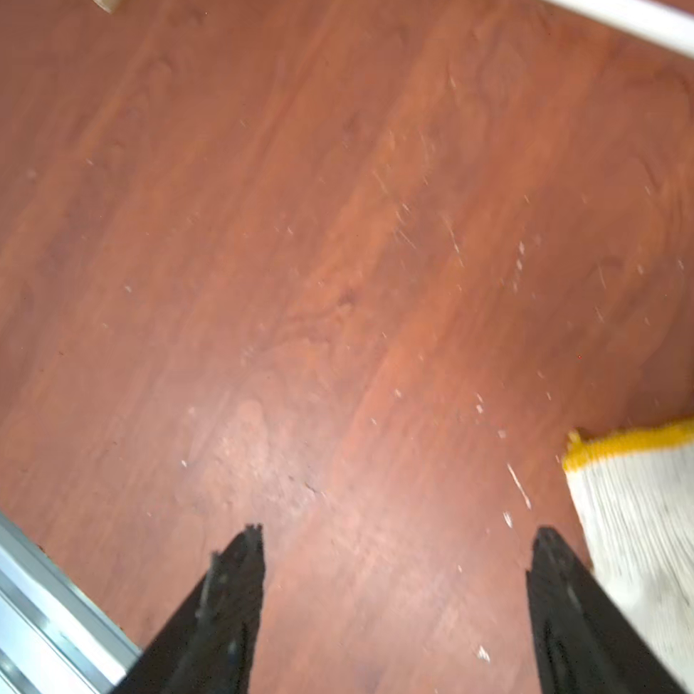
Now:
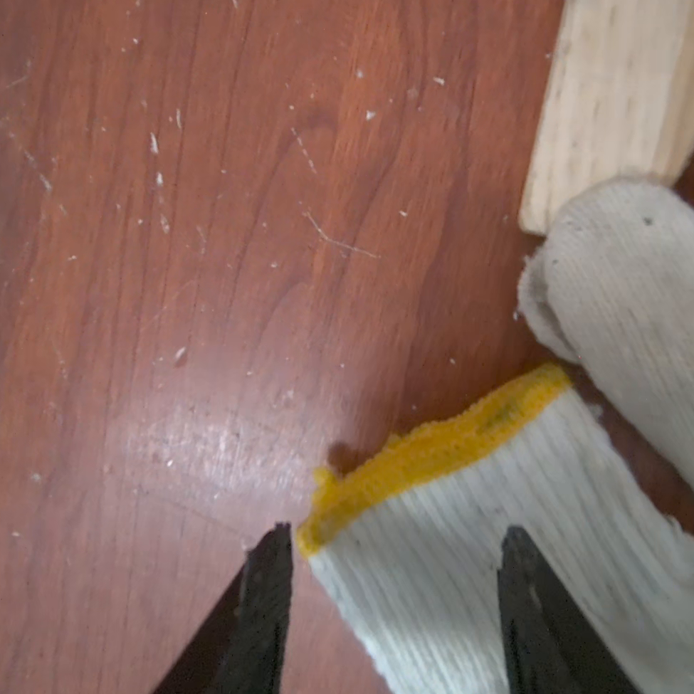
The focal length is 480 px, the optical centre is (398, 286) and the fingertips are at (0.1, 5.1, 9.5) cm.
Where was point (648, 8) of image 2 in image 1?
out of view
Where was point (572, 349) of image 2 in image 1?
out of view
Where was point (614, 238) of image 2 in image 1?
out of view
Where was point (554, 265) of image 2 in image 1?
out of view
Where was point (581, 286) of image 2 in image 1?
out of view
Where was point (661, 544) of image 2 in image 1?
out of view
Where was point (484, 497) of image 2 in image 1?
[672, 466]
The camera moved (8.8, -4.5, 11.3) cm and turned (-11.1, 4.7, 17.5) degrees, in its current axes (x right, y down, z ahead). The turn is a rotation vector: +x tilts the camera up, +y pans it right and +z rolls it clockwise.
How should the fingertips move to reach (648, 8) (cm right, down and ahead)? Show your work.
Same point in image 1: out of view, so can't triangulate
Estimated depth: about 9.3 cm
Right of the camera: about 4.9 cm
Down from the camera: about -5.0 cm
Offset = (right, down, depth) - fingertips = (4.9, -5.0, 9.3) - (0.1, 5.1, 9.5) = (4.8, -10.1, -0.2) cm
Would closing now pinch that exact spot? no
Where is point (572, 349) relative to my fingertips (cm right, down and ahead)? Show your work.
Same point in image 1: out of view, so can't triangulate
Estimated depth: about 9.9 cm
Right of the camera = (x - centre x) * depth / focal length = (572 - 398) * 9.9 / 480 = 3.6 cm
Down from the camera = (y - centre y) * depth / focal length = (349 - 286) * 9.9 / 480 = 1.3 cm
Offset = (right, down, depth) - fingertips = (3.6, 1.3, 9.9) - (0.1, 5.1, 9.5) = (3.5, -3.8, 0.4) cm
Would closing now pinch that exact spot? no
